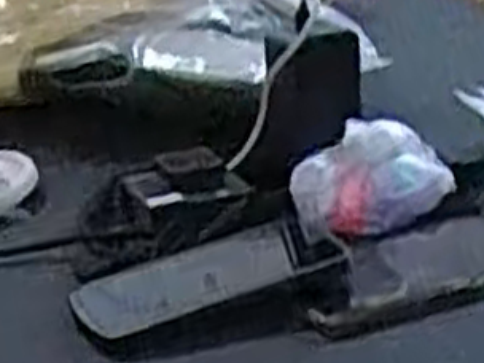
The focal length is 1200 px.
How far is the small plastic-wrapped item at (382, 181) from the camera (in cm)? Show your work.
Edge pixels: (289, 183), (456, 183)
Real size: about 11.3 cm
Size in pixels = 456 - 289 = 167 px
Depth = focal length * real size / size in pixels = 1200 * 11.3 / 167 = 81.2 cm
